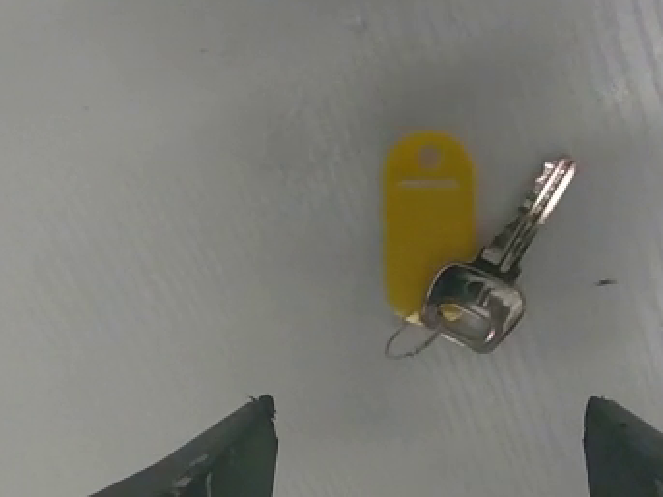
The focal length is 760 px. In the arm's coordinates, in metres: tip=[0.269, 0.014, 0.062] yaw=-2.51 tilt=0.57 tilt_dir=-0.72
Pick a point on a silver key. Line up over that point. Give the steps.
Silver key: pixel (474, 304)
Spot straight below the gripper: (457, 331)
Offset right in the picture ≈ 0.005 m
Offset up in the picture ≈ 0.008 m
Picture right, in the arm's axes = (cos(yaw), sin(yaw)) = (cos(-2.51), sin(-2.51)) = (-0.807, -0.590)
Picture up, in the arm's axes = (-sin(yaw), cos(yaw)) = (0.590, -0.807)
Move = offset right × picture right + offset up × picture up = 0.005 × (-0.807, -0.590) + 0.008 × (0.590, -0.807) = (0.001, -0.009) m
Target = tip + move = (0.269, 0.014) + (0.001, -0.009) = (0.270, 0.005) m
Distance to move = √(0.001² + (-0.009)²) = 0.009 m
Lined up already (within 0.02 m)? 0.009 < 0.02, so yes
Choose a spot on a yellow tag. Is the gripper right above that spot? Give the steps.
Yellow tag: pixel (430, 175)
Spot straight below the gripper: (457, 331)
Offset right in the picture ≈ -0.006 m
Offset up in the picture ≈ 0.041 m
Picture right, in the arm's axes = (cos(yaw), sin(yaw)) = (cos(-2.51), sin(-2.51)) = (-0.807, -0.590)
Picture up, in the arm's axes = (-sin(yaw), cos(yaw)) = (0.590, -0.807)
Move = offset right × picture right + offset up × picture up = -0.006 × (-0.807, -0.590) + 0.041 × (0.590, -0.807) = (0.029, -0.030) m
Target = tip + move = (0.269, 0.014) + (0.029, -0.030) = (0.298, -0.016) m
Distance to move = √(0.029² + (-0.030)²) = 0.042 m
Lined up (within 0.02 m)? 0.042 ≥ 0.02, so no
